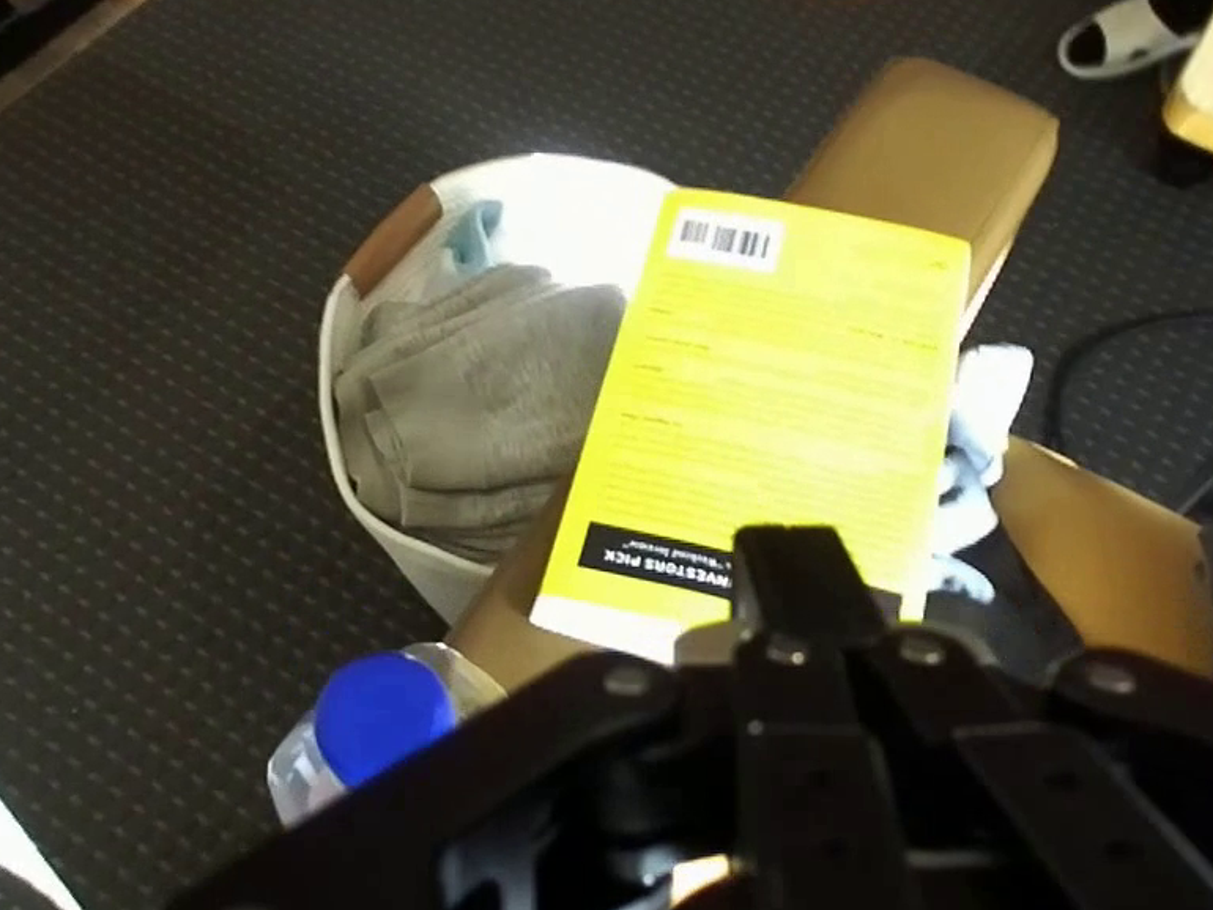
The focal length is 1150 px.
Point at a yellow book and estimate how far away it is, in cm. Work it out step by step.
Pixel: (780, 388)
Endpoints: (595, 405), (934, 471)
Size in pixels = sqrt((934 - 595)^2 + (471 - 405)^2) = 345 px
Actual size: about 13.5 cm
Distance = focal length * actual size / size in pixels = 1150 * 13.5 / 345 = 45.0 cm
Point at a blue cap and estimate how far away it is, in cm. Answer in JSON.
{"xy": [385, 717], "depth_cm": 24.7}
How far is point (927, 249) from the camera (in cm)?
49.7
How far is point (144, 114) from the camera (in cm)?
152.5
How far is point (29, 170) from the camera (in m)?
1.47
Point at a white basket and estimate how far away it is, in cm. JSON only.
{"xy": [336, 403], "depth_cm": 93.3}
